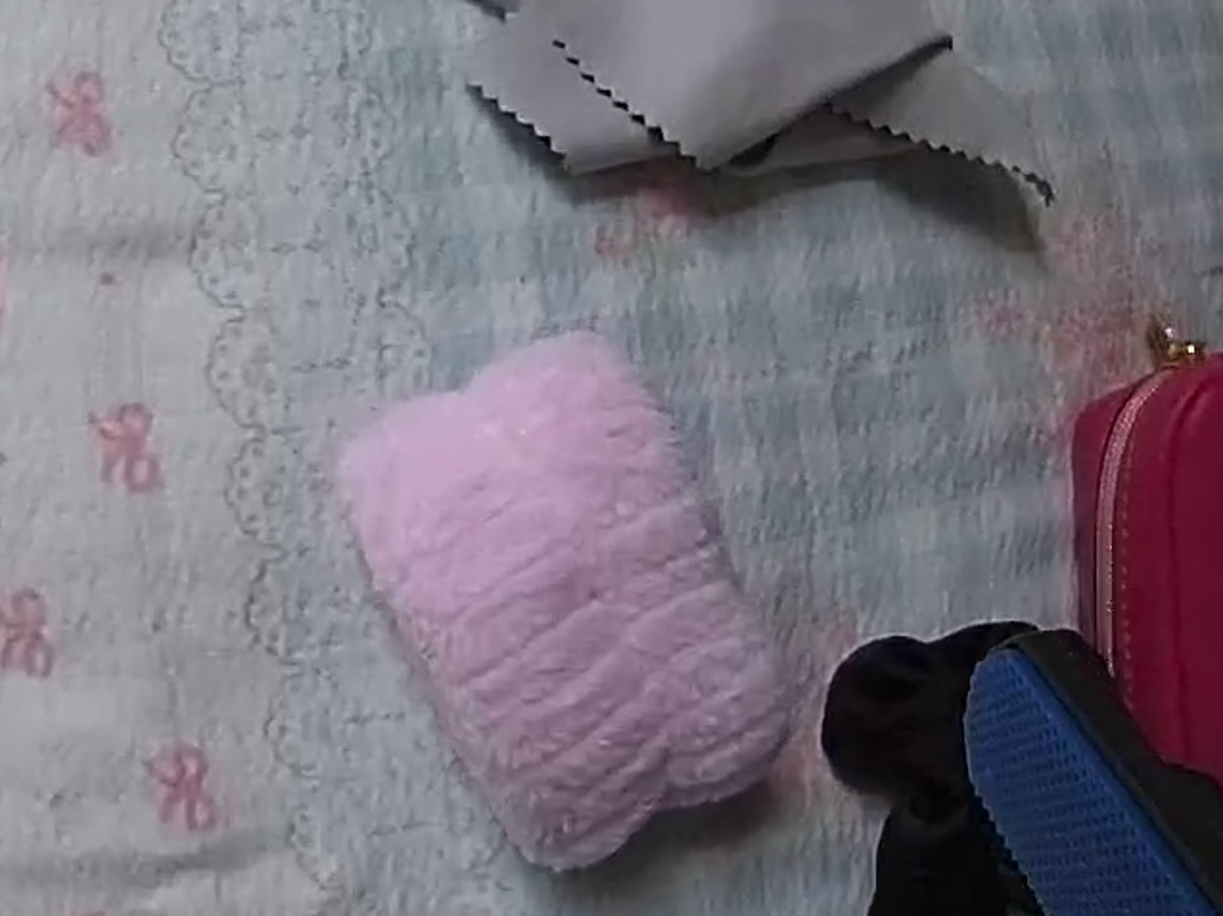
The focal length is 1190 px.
Prompt: In this image, would the crumpled grey cloth seen at (710,31) be right or left of the black scrunchie? Format: JSON
Response: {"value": "left"}

Prompt: which direction does the black scrunchie need to be dragged to reach the fluffy pink roll, right or left? Format: JSON
Response: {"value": "left"}

Prompt: To bring the black scrunchie over to the crumpled grey cloth seen at (710,31), does the robot need to move it down or up in the image? Format: JSON
Response: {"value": "up"}

Prompt: To place the crumpled grey cloth seen at (710,31) at the fluffy pink roll, would a person move it down or up in the picture? Format: JSON
Response: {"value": "down"}

Prompt: Robot gripper fingers open to 3cm: is the fluffy pink roll narrow enough to fit between them? Format: JSON
Response: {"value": false}

